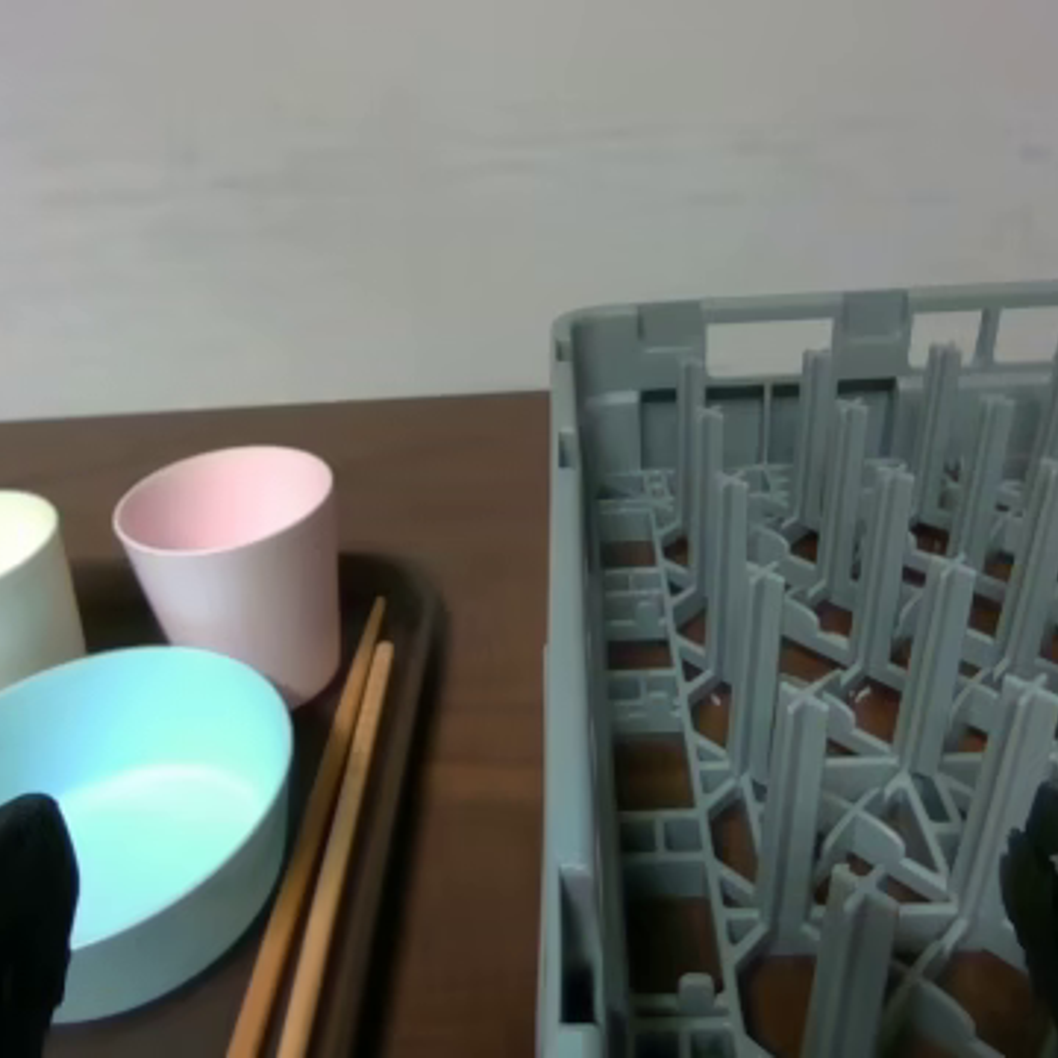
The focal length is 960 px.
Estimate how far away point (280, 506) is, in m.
0.38
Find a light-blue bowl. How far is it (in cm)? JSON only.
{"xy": [145, 733], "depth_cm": 33.5}
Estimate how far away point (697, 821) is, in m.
0.29
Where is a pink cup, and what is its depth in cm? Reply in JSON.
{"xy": [224, 518], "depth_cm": 37.6}
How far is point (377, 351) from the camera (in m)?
0.62
